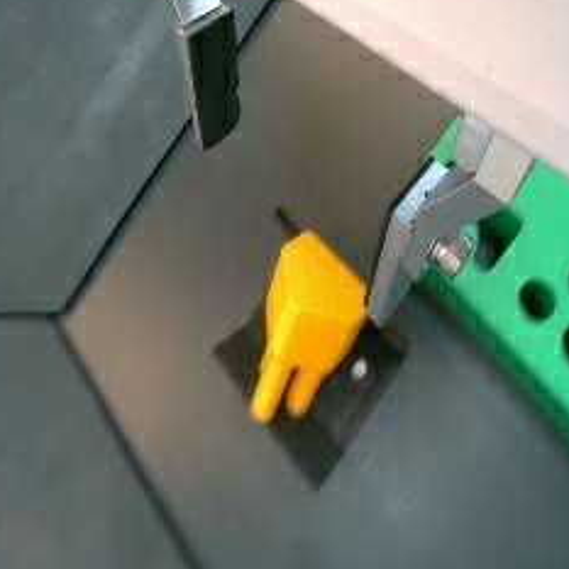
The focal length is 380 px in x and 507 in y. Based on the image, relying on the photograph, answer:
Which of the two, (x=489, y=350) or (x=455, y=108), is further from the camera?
(x=455, y=108)

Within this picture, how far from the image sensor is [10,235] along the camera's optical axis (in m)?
0.383

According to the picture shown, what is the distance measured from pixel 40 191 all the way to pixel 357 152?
32.2 cm

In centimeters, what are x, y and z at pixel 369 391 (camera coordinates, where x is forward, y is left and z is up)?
(31.4, -7.0, -6.6)

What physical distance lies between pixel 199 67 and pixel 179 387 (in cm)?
27.3

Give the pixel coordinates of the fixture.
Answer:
[326,426]

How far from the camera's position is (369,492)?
1.010 ft

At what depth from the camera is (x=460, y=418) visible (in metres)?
0.300

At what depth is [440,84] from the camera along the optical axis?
74mm

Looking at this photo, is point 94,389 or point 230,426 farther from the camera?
point 94,389

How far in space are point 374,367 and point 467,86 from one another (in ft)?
0.853

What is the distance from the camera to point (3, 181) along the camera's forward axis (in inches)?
14.60

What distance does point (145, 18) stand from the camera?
0.374m

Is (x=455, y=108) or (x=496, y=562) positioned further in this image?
(x=455, y=108)

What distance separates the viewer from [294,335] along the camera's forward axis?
24.4 centimetres

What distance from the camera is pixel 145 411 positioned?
37.2cm

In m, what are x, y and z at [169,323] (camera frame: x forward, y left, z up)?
(0.380, 0.115, -0.029)

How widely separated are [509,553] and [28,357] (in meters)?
0.449
